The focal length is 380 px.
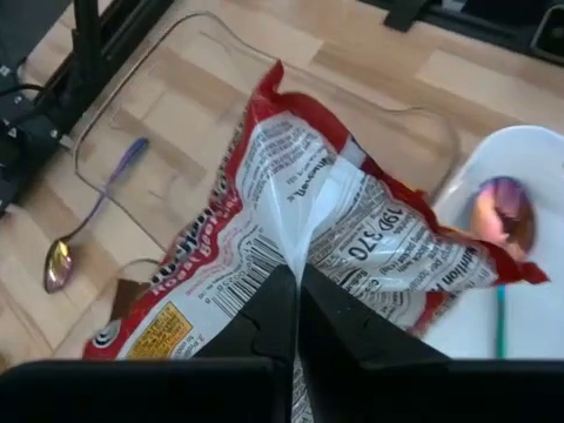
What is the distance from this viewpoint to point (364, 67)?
0.369 metres

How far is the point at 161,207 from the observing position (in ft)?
1.278

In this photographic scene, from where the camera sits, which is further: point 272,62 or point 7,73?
point 7,73

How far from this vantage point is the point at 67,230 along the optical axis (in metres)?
0.421

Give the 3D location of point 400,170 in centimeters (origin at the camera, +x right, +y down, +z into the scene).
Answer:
(9.9, -3.4, 32.5)

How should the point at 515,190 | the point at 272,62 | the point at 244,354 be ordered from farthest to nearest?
the point at 272,62, the point at 515,190, the point at 244,354

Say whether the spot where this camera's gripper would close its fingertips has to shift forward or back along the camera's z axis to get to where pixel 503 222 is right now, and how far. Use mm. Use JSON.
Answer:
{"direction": "forward", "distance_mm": 151}

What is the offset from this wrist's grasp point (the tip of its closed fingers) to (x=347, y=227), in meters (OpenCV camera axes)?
(0.015, -0.015, 0.009)

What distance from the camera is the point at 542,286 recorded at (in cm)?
26.3

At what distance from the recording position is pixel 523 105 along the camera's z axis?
1.022ft

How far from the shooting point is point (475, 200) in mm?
271

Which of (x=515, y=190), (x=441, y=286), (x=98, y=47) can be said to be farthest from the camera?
(x=98, y=47)

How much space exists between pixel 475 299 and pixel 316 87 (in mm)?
235

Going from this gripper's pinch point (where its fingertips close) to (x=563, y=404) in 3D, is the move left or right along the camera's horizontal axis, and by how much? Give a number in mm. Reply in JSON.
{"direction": "right", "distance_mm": 22}

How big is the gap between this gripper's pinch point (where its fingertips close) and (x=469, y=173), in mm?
170

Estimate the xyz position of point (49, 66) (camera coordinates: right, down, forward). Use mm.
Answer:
(-336, -210, 532)

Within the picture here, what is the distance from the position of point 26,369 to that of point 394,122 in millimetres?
343

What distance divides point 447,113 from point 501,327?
0.574ft

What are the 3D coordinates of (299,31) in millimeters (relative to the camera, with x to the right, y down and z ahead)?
(18, -193, 409)

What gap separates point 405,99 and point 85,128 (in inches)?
14.92

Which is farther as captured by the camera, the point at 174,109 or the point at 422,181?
the point at 174,109

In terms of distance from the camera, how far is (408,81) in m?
0.350

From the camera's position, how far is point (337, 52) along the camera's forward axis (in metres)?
0.384

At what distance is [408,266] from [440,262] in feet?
0.037

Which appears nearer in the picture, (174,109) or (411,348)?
(411,348)

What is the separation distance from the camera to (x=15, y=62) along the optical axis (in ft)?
1.851

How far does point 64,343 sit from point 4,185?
21.7 centimetres
